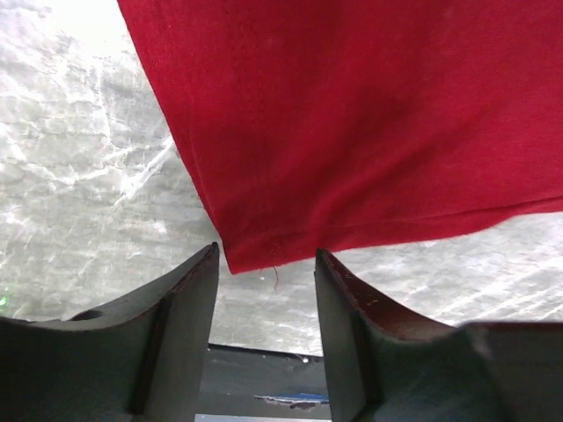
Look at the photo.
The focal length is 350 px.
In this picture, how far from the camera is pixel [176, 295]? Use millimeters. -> The depth is 90 mm.
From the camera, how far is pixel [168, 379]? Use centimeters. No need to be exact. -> Around 8 cm.
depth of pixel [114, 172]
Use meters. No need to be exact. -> Around 0.13 m.
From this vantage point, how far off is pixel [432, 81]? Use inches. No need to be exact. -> 4 in from the camera.
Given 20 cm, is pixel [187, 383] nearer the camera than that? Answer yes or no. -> yes
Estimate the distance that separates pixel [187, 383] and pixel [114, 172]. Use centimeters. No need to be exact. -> About 8 cm apart.
